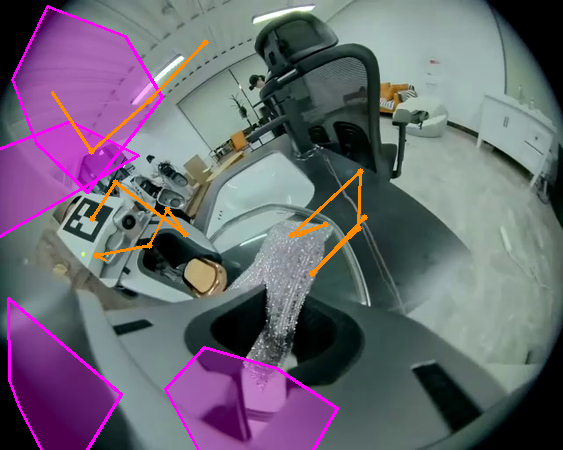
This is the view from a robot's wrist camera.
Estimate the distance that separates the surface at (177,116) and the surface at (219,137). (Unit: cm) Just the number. 137.5
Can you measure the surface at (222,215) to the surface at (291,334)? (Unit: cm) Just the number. 43.1
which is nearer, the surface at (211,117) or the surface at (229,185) surface at (229,185)
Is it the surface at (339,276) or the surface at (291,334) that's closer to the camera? surface at (291,334)
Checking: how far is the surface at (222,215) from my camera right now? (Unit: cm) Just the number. 44.1
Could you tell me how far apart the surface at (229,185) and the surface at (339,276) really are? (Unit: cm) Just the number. 55.5
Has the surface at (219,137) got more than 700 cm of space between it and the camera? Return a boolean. false
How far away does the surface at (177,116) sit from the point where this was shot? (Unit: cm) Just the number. 252.5
